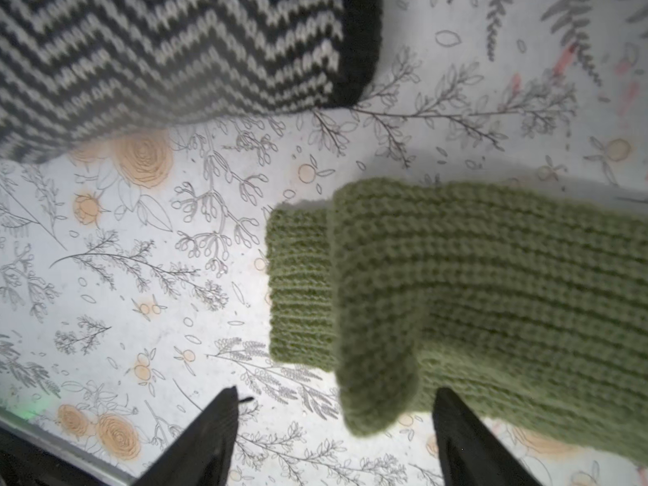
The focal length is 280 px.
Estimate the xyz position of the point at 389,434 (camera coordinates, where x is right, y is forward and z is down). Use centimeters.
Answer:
(3.9, 16.4, 10.7)

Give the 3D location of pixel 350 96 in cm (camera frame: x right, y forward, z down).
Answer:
(1.2, 12.3, -6.0)

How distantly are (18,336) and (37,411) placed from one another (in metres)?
0.063

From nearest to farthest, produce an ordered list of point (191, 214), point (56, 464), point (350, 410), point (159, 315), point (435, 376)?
1. point (350, 410)
2. point (435, 376)
3. point (191, 214)
4. point (159, 315)
5. point (56, 464)

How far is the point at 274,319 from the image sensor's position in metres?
0.159

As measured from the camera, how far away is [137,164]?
0.541 feet

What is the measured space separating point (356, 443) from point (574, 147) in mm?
186

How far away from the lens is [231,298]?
17.0 centimetres

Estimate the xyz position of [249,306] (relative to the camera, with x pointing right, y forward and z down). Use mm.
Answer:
(-44, 168, 35)

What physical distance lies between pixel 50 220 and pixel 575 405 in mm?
308

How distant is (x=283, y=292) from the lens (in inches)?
6.07

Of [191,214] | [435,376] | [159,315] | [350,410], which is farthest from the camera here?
[159,315]

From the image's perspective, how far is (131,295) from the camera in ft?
0.615

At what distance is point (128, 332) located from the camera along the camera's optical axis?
19.4cm

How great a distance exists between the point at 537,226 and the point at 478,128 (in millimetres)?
47

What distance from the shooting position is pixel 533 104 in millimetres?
115

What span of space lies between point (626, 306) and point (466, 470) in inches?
3.96

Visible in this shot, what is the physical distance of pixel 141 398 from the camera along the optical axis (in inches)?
8.09

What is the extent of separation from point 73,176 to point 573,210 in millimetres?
268

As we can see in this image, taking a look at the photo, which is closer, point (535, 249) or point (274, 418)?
point (535, 249)

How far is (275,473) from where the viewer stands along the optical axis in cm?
19.2

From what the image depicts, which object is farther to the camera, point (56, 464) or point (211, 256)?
point (56, 464)

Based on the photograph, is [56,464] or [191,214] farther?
[56,464]
